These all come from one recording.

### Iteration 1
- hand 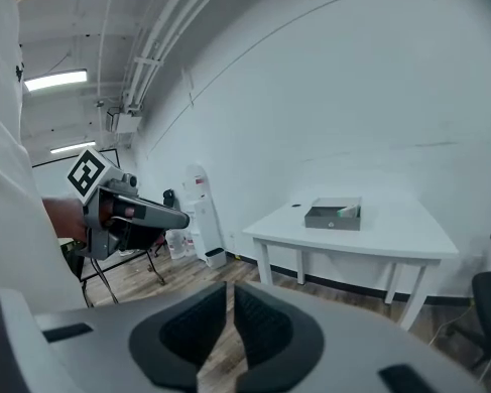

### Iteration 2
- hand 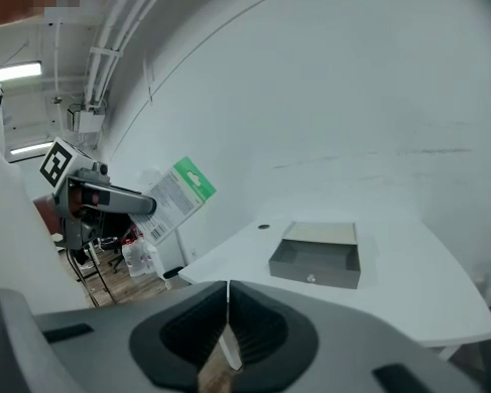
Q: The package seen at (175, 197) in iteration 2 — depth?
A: I'd say 0.20m.
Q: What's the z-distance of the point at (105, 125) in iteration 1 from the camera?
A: It's 2.21m away.
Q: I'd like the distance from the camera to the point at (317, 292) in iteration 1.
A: I'd estimate 1.04m.
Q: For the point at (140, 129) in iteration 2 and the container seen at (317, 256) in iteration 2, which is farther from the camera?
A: The point at (140, 129) in iteration 2.
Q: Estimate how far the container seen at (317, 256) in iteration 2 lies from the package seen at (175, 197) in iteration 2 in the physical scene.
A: Best guess: 0.41m.
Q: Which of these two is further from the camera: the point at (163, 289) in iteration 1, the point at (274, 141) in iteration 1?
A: The more distant is the point at (163, 289) in iteration 1.
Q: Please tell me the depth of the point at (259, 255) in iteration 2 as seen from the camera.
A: It's 0.49m away.
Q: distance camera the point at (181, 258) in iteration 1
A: It's roughly 1.89m from the lens.
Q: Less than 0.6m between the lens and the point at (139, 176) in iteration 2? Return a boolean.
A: False
